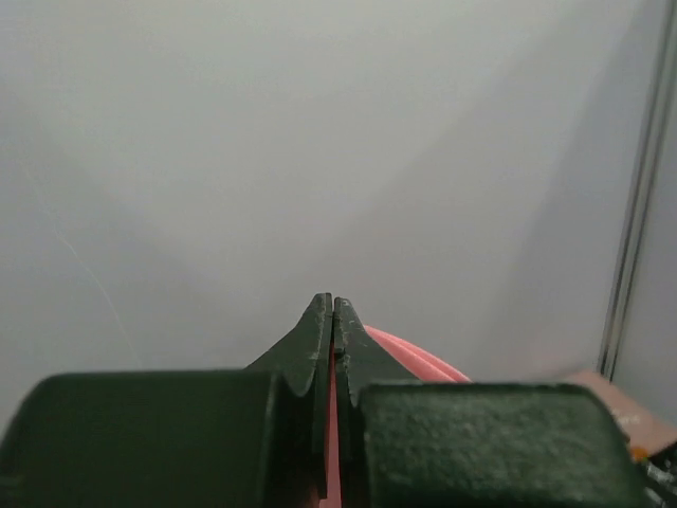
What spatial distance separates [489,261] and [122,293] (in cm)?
62.8

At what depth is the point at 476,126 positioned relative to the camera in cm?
69.3

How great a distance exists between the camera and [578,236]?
0.837m

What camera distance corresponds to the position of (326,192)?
641 mm

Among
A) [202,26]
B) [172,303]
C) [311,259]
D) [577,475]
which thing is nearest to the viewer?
[577,475]

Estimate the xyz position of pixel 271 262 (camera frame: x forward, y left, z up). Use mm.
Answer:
(645, 107, -8)

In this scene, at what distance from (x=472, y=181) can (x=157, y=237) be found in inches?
20.50

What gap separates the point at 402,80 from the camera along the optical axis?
63.2cm

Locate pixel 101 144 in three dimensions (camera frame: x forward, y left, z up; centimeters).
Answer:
(52.8, 30.9, 14.6)

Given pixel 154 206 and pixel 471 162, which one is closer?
pixel 154 206

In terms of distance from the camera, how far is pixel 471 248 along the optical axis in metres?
0.761

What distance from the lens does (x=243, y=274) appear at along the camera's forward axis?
635 millimetres

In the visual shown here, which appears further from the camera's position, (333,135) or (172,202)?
(333,135)

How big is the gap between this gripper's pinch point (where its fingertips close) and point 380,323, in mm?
605

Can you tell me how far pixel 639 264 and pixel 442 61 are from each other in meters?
0.615

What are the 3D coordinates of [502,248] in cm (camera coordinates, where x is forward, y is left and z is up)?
(78.4, -31.1, 1.9)

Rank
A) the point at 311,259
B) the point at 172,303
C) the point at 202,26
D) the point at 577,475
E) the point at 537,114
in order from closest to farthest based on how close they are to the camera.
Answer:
1. the point at 577,475
2. the point at 202,26
3. the point at 172,303
4. the point at 311,259
5. the point at 537,114

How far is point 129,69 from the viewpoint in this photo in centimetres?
51.6

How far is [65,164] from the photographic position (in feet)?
1.709

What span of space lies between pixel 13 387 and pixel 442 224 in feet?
2.302

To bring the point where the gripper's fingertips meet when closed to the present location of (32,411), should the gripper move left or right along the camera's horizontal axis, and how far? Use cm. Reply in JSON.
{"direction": "left", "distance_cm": 2.3}

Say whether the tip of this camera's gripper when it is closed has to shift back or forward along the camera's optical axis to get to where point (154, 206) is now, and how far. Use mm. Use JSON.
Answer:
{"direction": "forward", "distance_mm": 419}

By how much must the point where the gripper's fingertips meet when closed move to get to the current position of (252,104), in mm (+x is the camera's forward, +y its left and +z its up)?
(424, 120, 233)

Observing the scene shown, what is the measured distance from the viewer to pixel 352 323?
0.119 meters

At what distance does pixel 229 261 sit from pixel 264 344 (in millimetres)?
154

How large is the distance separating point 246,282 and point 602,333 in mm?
824

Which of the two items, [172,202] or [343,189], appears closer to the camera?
[172,202]
